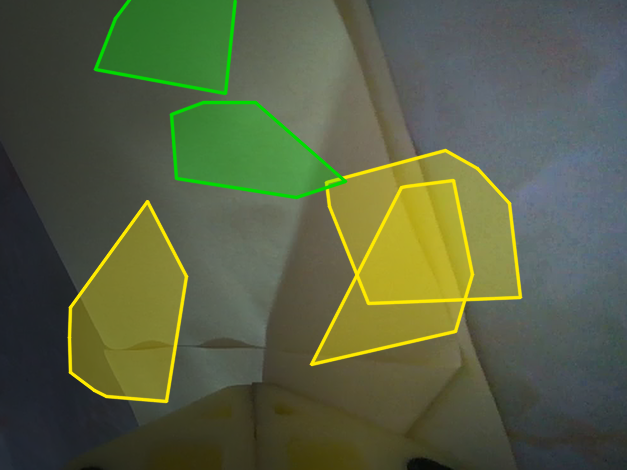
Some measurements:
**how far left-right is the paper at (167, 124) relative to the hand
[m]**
0.015 to the left

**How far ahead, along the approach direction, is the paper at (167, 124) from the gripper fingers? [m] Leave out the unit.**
0.016

